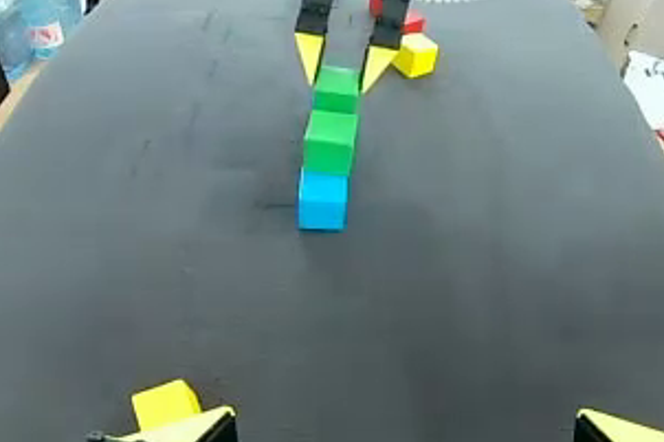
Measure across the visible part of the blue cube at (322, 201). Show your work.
Actual size ≈ 3.6 cm
Opposite edges: (322, 174), (322, 229)
Size in pixels = 229 - 174 = 55 px
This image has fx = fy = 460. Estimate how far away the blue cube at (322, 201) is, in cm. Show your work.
Depth = focal length × actual size / size in pixels = 460 × 3.6 / 55 = 30.1 cm
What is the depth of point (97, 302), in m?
0.250
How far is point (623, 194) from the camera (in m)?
0.385
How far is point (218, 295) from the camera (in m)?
0.270
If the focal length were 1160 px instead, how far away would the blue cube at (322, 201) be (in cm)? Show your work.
Depth = focal length × actual size / size in pixels = 1160 × 3.6 / 55 = 75.9 cm
